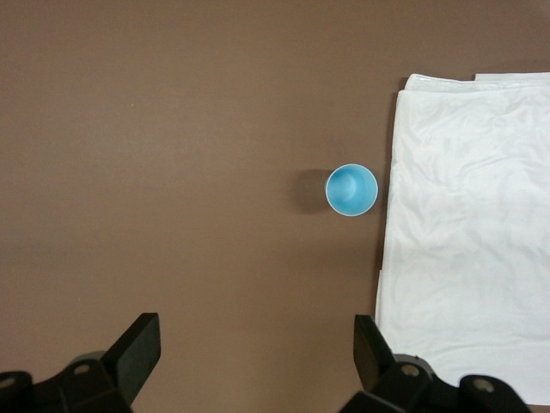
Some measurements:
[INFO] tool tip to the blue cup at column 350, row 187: 43 centimeters
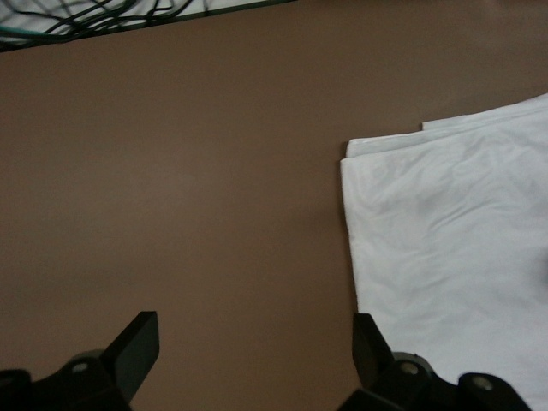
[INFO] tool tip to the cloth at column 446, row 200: 43 centimeters
